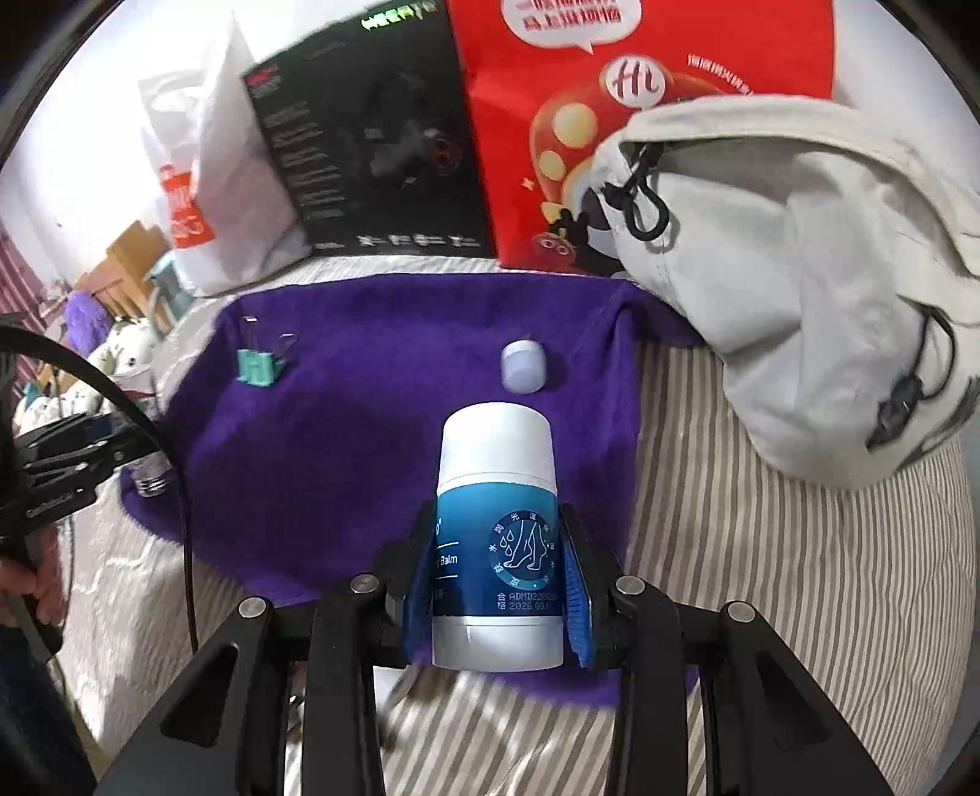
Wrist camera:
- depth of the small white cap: 20 centimetres
